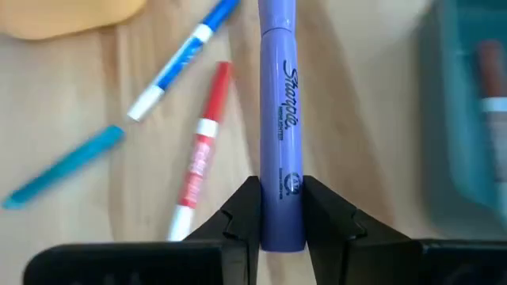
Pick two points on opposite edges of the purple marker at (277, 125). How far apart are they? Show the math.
True size ≈ 1.6 cm
Opposite edges: (260, 126), (301, 125)
Apparent size = √((301 - 260)² + (126 - 125)²) = 41 px
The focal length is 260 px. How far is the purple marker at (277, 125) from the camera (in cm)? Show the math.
Distance = focal length × true size / apparent size = 260 × 1.6 / 41 = 10.1 cm
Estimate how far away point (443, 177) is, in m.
0.17
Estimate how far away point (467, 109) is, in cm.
17.5
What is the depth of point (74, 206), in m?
0.17
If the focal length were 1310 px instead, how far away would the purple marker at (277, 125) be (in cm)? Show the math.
Distance = focal length × true size / apparent size = 1310 × 1.6 / 41 = 51.1 cm
